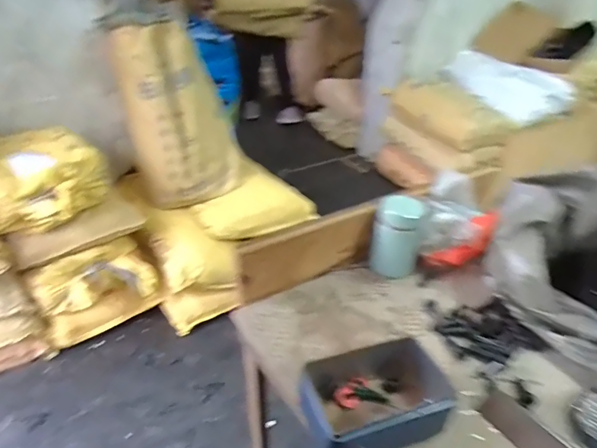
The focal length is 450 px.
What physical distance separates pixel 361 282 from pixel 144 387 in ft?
3.887

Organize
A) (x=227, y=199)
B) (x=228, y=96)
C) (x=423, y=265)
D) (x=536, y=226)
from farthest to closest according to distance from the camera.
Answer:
(x=228, y=96) > (x=227, y=199) > (x=423, y=265) > (x=536, y=226)

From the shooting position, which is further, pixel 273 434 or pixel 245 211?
pixel 245 211

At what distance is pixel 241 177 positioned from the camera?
6.718 ft

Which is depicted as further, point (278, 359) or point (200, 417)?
point (200, 417)

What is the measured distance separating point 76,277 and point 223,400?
2.327 ft

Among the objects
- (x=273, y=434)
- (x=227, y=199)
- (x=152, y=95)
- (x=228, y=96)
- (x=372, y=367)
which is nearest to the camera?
(x=372, y=367)

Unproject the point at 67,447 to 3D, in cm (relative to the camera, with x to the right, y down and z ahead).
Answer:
(-74.0, 71.4, 140.8)

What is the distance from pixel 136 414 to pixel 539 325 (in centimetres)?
128.7

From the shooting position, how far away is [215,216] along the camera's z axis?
6.611ft

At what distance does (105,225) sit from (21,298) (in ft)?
1.260

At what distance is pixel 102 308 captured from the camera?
1.730m

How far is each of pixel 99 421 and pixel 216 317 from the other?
1.789ft

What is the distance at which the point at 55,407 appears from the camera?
1.575 meters

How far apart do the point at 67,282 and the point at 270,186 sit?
93.8 centimetres

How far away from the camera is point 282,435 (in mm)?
1429

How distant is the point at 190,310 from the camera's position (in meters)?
1.770

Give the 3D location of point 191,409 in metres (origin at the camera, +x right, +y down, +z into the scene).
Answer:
(-0.358, 0.623, 1.481)

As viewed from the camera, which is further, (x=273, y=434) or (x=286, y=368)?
(x=273, y=434)

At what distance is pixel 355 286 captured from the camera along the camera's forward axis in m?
0.707

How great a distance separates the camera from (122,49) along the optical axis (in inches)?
66.53

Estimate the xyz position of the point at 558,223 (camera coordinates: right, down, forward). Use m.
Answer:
(0.360, 0.000, 0.628)

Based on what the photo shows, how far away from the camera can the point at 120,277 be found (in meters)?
1.770
